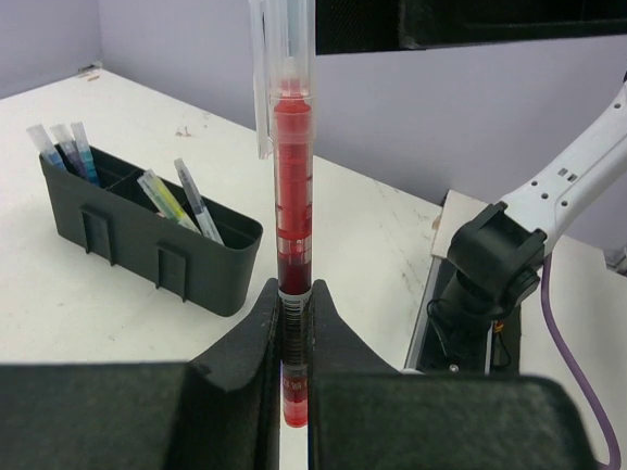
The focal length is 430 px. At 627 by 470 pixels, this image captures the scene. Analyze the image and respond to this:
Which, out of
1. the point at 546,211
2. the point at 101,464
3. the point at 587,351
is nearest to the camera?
the point at 101,464

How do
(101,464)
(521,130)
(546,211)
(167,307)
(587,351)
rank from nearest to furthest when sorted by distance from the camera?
(101,464), (546,211), (167,307), (587,351), (521,130)

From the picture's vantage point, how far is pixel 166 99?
0.78 metres

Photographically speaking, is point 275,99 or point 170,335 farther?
point 170,335

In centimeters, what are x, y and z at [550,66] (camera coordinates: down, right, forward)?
(-23.5, 33.0, 58.3)

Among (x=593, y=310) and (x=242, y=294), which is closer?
(x=242, y=294)

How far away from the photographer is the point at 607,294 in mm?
606

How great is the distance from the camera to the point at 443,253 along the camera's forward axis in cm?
59.9

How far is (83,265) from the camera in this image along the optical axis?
45.3 centimetres

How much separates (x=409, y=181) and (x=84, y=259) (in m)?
0.53

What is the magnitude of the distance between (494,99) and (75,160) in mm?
569

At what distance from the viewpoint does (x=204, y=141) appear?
0.70 m

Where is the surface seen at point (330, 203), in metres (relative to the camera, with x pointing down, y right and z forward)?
(-0.047, 0.026, 0.643)

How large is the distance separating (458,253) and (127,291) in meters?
0.34

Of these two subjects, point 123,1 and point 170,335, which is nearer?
point 170,335

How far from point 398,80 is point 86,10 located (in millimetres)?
587

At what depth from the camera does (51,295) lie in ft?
1.37

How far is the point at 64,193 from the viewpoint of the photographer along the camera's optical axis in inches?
16.91

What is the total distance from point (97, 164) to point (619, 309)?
0.70 metres

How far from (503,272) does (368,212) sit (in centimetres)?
28.3

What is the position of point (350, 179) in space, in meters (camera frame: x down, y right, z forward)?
(-0.092, 0.062, 0.708)

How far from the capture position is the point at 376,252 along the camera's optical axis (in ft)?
1.90

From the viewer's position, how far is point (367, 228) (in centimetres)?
61.4
